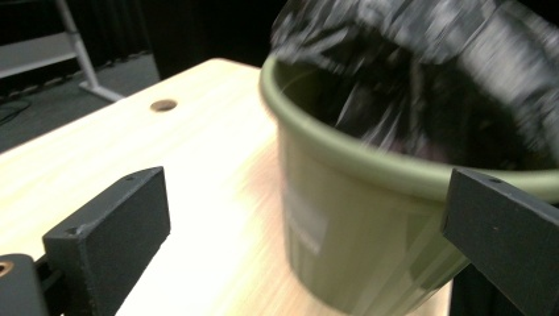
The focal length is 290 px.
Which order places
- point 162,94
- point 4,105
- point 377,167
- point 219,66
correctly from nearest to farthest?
1. point 377,167
2. point 162,94
3. point 219,66
4. point 4,105

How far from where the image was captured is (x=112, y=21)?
2.172m

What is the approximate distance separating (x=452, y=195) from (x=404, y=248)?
0.325ft

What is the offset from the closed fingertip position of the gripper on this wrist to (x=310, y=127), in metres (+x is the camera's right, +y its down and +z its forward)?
(0.007, -0.025, 0.044)

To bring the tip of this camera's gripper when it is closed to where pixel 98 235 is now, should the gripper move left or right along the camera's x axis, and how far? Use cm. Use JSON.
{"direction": "left", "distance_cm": 4.7}

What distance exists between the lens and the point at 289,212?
0.761 feet

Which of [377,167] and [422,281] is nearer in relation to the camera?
[377,167]

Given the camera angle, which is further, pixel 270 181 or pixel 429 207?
pixel 270 181

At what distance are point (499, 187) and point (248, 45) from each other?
185.5 cm

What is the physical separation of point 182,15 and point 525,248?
1.853 meters

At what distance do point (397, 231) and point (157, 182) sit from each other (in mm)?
137

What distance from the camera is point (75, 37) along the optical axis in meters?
1.670

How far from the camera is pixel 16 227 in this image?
31.9 cm

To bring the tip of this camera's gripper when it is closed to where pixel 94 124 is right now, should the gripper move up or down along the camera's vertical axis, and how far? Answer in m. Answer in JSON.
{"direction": "up", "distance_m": 0.065}

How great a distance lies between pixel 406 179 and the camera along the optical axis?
0.449ft

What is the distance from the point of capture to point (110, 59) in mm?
2258

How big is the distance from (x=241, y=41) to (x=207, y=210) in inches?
64.27

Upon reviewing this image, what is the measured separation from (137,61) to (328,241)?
264.2 cm

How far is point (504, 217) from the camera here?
0.070 meters

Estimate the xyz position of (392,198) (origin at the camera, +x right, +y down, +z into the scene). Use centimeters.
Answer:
(5.9, 2.1, 15.1)

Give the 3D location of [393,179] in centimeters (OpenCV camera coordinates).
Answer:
(5.5, 1.0, 13.9)

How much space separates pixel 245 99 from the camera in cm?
57.0

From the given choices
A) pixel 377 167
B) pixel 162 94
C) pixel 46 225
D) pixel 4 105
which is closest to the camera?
pixel 377 167

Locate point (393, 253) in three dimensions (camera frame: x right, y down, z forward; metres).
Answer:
(0.071, 0.060, 0.179)

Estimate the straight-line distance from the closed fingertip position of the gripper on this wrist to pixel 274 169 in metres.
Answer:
0.298

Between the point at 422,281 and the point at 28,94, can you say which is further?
the point at 28,94

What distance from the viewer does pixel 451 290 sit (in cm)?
27.4
